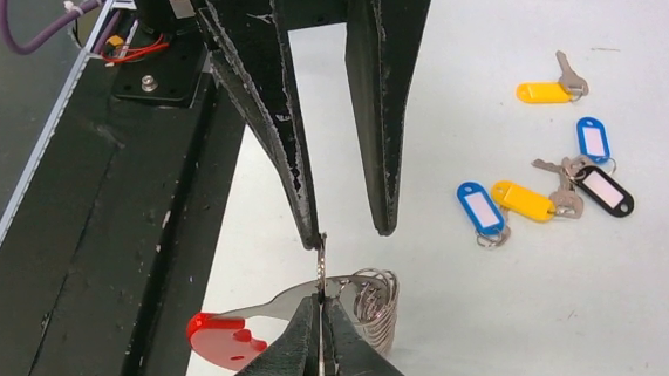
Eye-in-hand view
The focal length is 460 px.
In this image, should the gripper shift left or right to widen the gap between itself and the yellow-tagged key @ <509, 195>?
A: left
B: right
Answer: A: left
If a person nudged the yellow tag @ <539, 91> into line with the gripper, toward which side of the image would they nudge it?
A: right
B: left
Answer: B: left
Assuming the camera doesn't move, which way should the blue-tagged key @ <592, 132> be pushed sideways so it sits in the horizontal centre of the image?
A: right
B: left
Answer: B: left
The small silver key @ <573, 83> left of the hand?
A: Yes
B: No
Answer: B: No
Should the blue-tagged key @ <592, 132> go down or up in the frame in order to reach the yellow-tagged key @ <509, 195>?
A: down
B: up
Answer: A: down
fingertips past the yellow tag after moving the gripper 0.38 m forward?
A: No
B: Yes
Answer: B: Yes
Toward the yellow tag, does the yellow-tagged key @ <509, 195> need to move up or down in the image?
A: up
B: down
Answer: A: up
